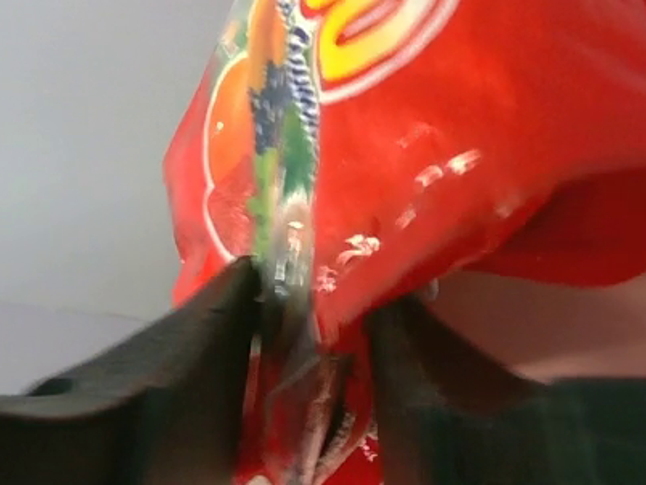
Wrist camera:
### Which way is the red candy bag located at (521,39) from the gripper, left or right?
To reach the red candy bag located at (521,39), the hand has to go right.

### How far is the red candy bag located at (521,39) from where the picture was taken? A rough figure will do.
From where the picture was taken, the red candy bag located at (521,39) is about 9 cm away.

